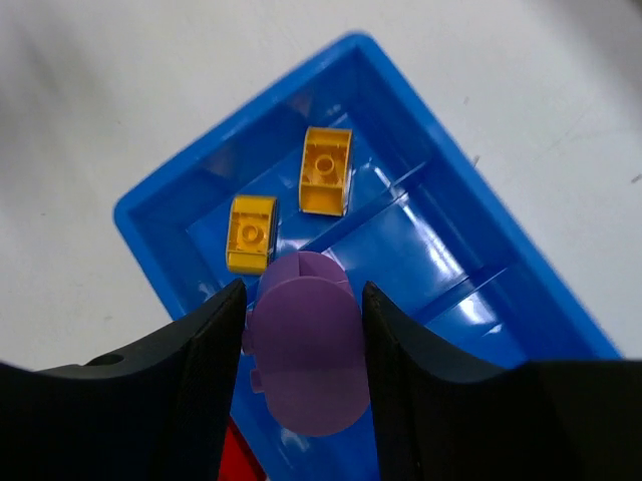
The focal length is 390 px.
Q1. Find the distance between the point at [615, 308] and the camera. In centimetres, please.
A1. 28.5

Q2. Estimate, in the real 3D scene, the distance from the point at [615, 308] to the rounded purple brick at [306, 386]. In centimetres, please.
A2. 26.6

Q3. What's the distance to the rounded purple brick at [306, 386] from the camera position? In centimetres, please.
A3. 13.6

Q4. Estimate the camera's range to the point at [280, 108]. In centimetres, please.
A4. 25.0

